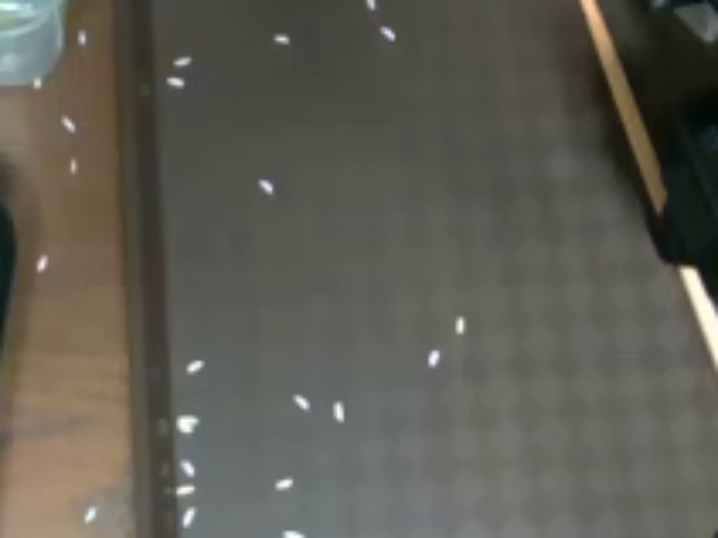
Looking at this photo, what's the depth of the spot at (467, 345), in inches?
17 inches
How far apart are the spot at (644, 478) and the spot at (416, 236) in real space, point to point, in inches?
5 inches
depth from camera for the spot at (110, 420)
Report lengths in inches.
16 inches
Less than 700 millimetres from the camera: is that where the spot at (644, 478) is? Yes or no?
yes
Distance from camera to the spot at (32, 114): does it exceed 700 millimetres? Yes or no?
no
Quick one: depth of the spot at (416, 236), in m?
0.44 metres
